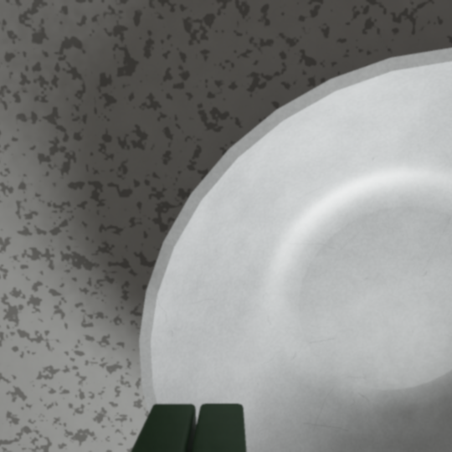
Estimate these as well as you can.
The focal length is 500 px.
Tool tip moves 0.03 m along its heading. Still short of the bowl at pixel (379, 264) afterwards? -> yes
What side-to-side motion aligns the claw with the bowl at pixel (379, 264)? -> Approximately 5.3 cm to the right.
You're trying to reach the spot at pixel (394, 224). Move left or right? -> From what I can see, right.
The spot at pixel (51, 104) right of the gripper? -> no
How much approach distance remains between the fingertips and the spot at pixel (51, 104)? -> That'd be 6.4 cm.
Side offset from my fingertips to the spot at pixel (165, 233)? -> About 1.9 cm to the left.
